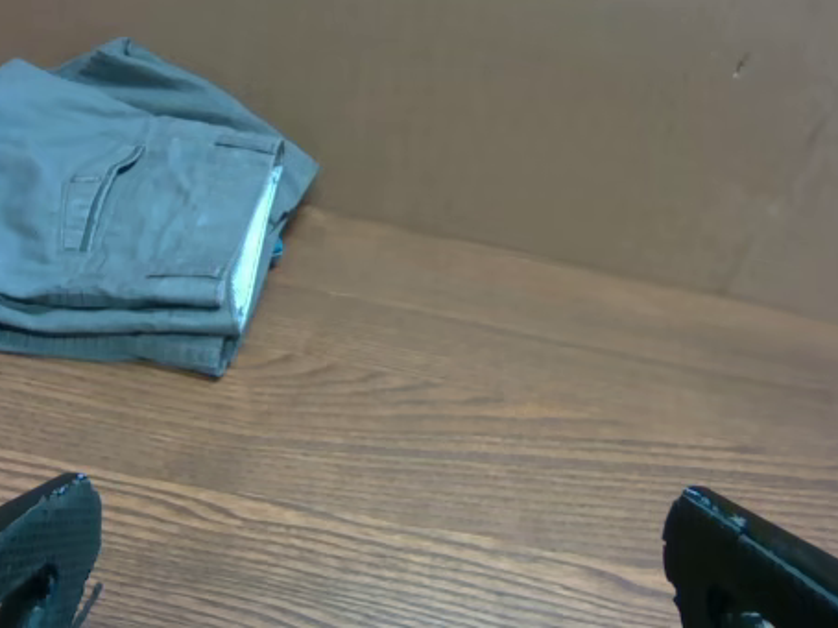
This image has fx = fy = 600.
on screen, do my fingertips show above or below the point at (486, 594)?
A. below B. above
B
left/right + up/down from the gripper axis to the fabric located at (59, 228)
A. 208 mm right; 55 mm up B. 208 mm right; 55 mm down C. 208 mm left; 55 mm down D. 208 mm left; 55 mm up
C
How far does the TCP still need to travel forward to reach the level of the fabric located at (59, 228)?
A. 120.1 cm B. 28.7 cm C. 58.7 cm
B
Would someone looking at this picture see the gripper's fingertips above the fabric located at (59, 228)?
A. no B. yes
A
